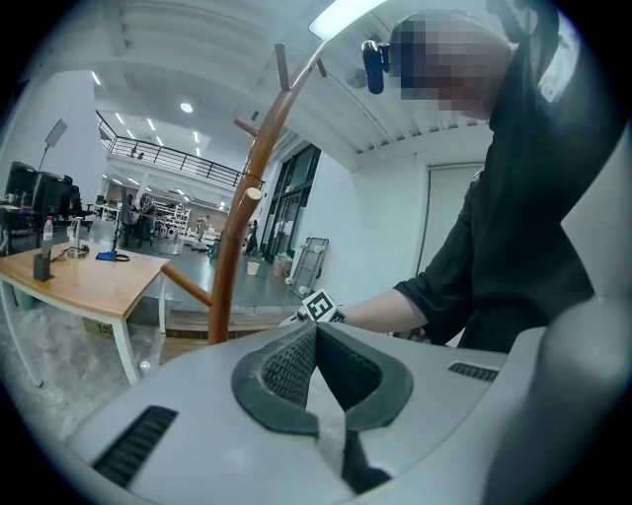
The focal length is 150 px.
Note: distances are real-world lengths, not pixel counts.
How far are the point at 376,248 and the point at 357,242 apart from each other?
31.3 centimetres

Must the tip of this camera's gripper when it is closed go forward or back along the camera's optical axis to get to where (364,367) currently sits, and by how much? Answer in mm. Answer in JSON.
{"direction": "back", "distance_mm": 47}

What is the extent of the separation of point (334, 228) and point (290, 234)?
1801 mm

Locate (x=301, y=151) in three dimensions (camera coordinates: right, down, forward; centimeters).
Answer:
(-49.2, -334.8, 450.8)

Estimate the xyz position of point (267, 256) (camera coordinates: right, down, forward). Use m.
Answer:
(-1.623, 0.230, 4.794)

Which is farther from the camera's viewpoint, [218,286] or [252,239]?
[252,239]

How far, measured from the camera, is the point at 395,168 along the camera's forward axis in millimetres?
1811

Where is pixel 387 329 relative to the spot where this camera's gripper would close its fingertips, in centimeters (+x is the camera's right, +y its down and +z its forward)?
(16.3, 13.9, 20.4)

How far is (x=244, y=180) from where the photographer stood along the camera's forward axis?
200 mm

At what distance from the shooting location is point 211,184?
4.491 meters

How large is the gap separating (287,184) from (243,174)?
5084 millimetres

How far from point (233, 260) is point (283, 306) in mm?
2017

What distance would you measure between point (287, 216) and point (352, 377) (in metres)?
4.486

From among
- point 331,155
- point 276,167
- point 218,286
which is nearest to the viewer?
point 218,286

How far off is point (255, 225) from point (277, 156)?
112.61 inches

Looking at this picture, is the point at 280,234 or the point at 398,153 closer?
the point at 398,153

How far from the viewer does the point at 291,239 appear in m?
3.934

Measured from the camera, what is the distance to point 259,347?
0.222ft

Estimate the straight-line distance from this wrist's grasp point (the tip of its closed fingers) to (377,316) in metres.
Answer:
0.270

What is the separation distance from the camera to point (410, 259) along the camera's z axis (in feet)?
5.041

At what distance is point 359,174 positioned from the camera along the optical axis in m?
2.287

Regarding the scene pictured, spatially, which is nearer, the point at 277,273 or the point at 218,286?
the point at 218,286

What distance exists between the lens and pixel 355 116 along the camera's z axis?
4.908ft

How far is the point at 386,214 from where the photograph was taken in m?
1.844

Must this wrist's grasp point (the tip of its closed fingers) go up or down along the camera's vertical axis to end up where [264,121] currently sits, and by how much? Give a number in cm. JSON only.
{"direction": "up", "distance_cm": 27.5}

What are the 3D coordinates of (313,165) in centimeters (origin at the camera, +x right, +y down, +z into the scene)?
(-7.5, -235.4, 380.7)

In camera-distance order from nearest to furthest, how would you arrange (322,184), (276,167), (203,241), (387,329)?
(387,329)
(322,184)
(203,241)
(276,167)
